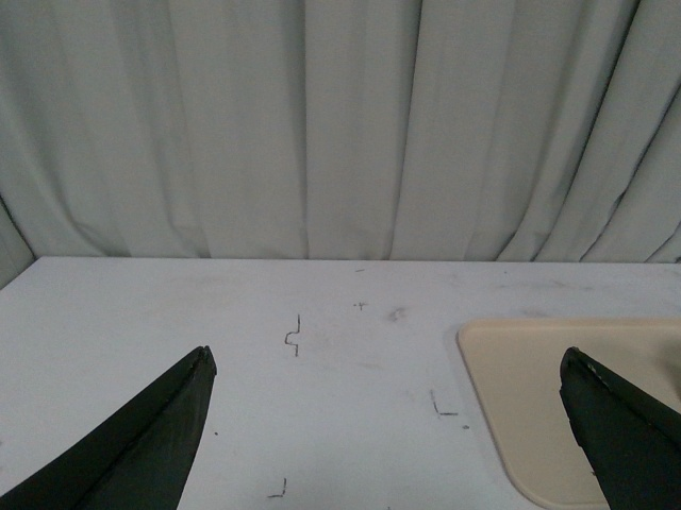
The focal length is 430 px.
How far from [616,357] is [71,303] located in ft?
2.125

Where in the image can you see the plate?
[532,373]

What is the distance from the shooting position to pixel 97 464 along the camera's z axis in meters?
0.064

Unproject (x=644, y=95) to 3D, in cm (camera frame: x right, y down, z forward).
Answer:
(33.8, -18.5, 46.8)

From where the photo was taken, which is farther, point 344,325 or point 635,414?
point 344,325

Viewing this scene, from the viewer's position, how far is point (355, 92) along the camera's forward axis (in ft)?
1.547

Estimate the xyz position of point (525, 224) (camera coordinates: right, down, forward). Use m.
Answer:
(0.254, -0.051, 0.582)

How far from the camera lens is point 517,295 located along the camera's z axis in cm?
55.9

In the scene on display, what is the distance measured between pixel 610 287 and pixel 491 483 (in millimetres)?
378

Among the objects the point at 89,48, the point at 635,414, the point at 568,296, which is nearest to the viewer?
the point at 635,414

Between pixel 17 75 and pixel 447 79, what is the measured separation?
473mm

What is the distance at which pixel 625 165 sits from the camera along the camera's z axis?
0.520 m

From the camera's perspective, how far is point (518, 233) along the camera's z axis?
59.3 centimetres

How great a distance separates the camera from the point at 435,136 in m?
0.498

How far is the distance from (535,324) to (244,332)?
34.2 cm

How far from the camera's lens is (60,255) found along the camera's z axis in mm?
625

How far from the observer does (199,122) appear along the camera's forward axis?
488mm

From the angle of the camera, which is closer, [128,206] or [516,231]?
[128,206]
